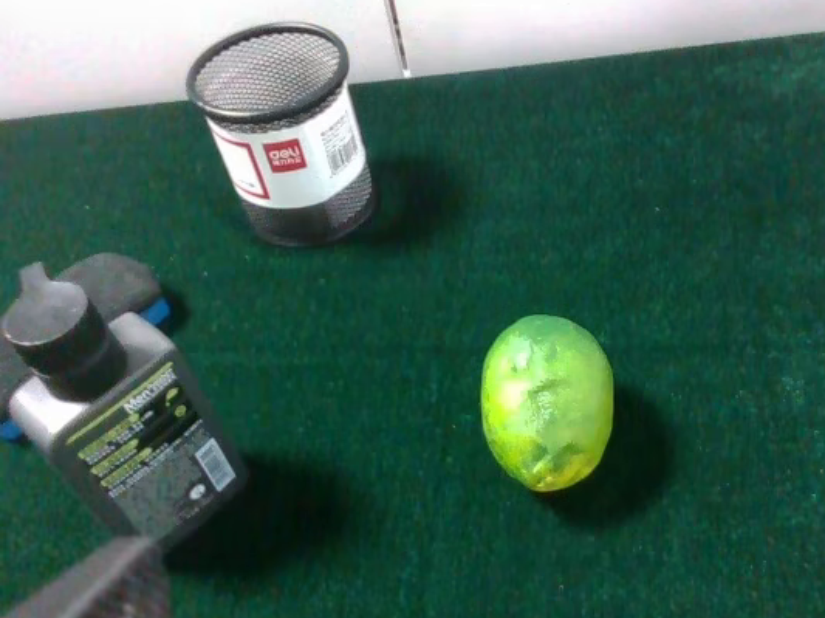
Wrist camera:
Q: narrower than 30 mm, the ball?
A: nope
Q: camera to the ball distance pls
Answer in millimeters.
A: 393 mm
